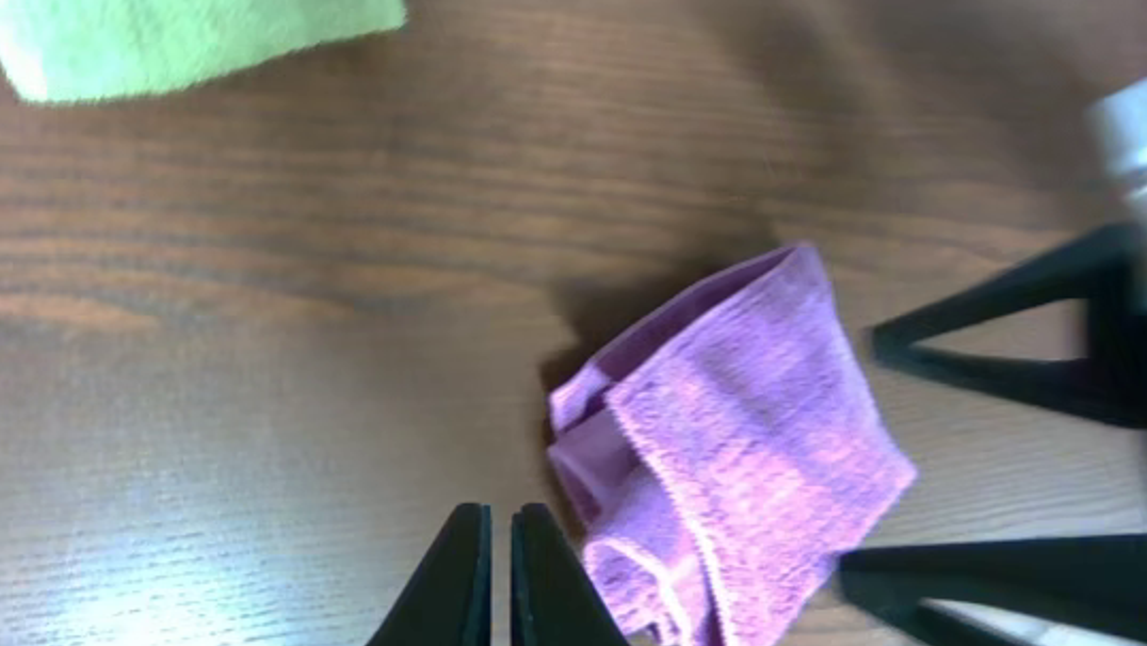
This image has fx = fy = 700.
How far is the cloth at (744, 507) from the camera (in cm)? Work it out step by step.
True span: about 13.4 cm
Endpoints: (656, 311), (794, 616)
Span in pixels = sqrt((794 - 656)^2 + (616 - 311)^2) = 335 px
Depth = focal length * true span / span in pixels = 700 * 13.4 / 335 = 28.0 cm
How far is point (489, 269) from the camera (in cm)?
30.5
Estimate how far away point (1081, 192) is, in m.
0.42
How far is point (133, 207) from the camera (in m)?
0.27
